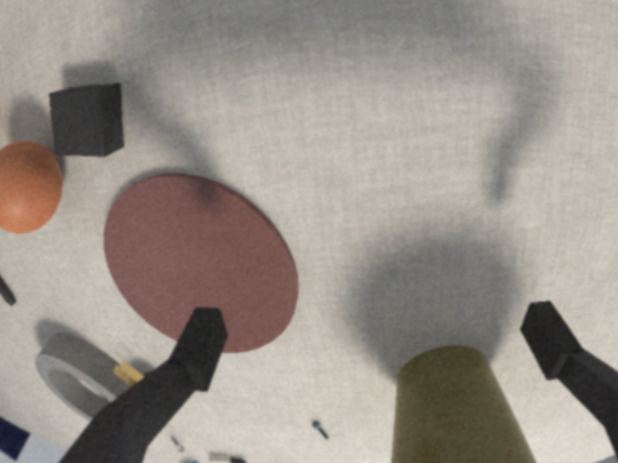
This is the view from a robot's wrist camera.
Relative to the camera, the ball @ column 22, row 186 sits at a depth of 10.5cm.
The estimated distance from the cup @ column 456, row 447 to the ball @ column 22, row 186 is 20.4cm.
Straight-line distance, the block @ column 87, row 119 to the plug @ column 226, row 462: 29.3cm.
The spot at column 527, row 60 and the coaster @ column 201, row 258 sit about 15.3cm from each other.
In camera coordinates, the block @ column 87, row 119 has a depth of 10.6cm.
